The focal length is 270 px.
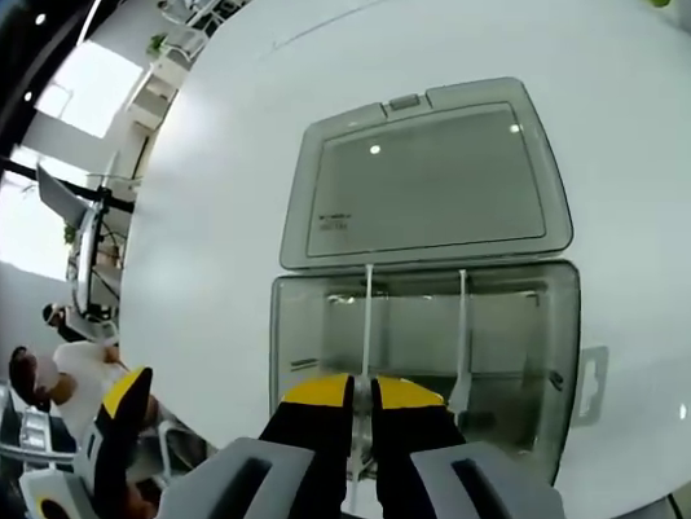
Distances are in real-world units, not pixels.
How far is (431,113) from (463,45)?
0.368ft

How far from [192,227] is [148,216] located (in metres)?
0.25

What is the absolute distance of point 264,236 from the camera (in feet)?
0.79

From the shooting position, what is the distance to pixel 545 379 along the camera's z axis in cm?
11.0

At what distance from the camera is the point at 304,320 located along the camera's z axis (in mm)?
173

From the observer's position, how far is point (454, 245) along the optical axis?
0.12 metres

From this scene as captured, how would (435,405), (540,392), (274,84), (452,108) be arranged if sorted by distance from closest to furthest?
(435,405)
(540,392)
(452,108)
(274,84)

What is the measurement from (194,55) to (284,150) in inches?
135.82

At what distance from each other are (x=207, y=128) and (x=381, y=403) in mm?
463

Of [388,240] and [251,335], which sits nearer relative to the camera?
[388,240]

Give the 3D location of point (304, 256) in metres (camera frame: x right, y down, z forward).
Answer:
(-0.025, -0.002, 0.166)

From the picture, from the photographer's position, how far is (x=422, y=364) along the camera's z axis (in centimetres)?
15.0

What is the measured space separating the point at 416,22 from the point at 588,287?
0.970ft

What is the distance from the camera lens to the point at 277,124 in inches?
10.62

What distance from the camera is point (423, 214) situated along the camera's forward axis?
14.0 centimetres

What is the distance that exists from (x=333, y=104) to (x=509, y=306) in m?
0.23

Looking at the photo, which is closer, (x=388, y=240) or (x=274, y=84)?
(x=388, y=240)

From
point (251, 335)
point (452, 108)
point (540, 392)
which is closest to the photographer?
point (540, 392)

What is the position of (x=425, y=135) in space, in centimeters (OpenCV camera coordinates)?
(4.8, -7.6, 15.0)

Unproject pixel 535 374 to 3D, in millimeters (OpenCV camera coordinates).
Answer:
(103, 65, 114)

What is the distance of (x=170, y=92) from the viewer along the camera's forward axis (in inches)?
119.92

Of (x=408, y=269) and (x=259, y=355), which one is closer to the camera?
(x=408, y=269)

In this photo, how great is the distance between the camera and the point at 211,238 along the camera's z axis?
0.29m
